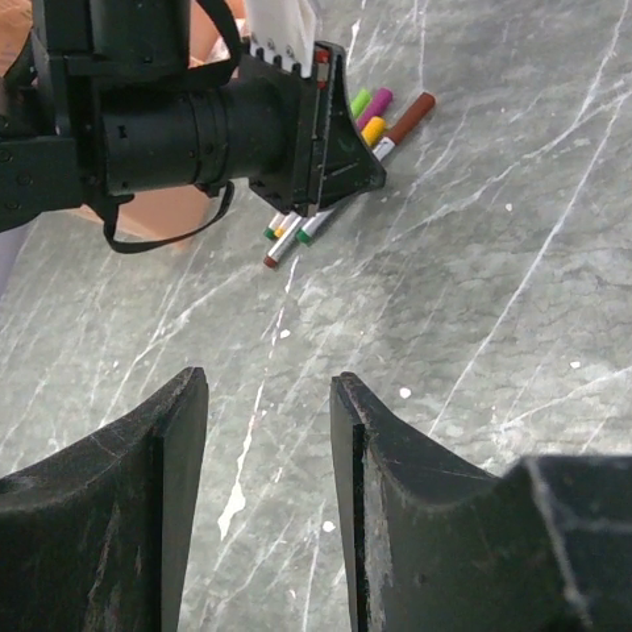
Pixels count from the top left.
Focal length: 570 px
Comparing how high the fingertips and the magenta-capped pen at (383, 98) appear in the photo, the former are lower.
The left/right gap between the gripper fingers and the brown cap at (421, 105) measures 10 cm right.
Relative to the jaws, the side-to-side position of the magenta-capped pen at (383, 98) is 8 cm right.
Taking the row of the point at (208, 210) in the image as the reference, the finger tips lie below it.
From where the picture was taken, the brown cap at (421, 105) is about 41 cm away.
